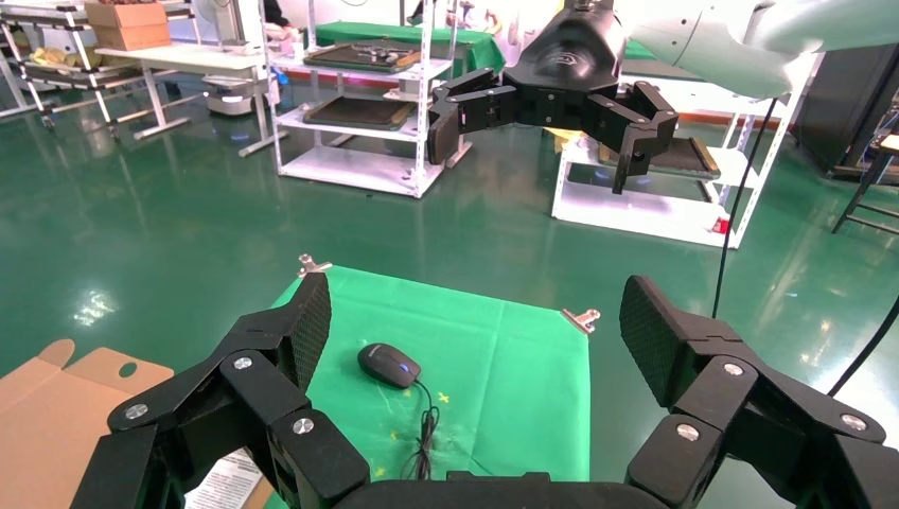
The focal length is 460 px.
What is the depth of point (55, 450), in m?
0.62
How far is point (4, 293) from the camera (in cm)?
198.2
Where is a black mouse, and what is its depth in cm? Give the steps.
Location: (385, 363)
Edges: (362, 349), (414, 380)
Apparent size = sqrt((414 - 362)^2 + (380 - 349)^2) = 61 px
Actual size ≈ 10.0 cm
Depth = focal length * actual size / apparent size = 460 * 10.0 / 61 = 75.4 cm
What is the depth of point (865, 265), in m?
2.38
